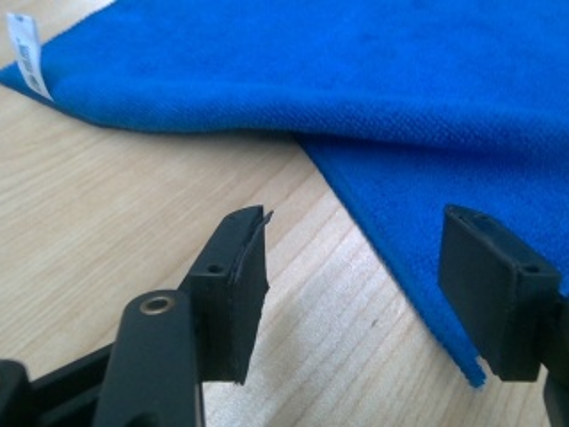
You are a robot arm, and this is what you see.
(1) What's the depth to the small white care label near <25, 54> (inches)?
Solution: Maybe 7.2 inches.
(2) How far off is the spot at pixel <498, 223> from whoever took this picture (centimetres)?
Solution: Close to 8.5 centimetres.
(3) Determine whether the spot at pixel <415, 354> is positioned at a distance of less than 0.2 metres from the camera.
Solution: Yep
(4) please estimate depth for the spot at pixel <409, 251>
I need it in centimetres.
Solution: Around 13.2 centimetres.
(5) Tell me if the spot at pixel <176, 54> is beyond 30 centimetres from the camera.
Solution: Nope
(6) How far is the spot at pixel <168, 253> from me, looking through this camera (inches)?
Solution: I'd estimate 5.7 inches.
